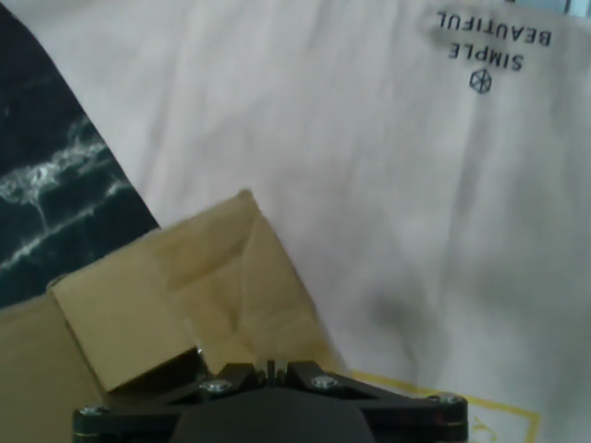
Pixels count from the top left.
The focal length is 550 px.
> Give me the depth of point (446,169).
40.1 centimeters
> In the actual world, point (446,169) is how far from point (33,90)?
30.8 centimeters
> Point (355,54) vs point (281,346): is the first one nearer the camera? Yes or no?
no
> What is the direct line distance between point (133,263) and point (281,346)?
7.9 centimeters
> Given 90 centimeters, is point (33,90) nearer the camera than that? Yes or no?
yes
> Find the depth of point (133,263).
26.0 centimeters
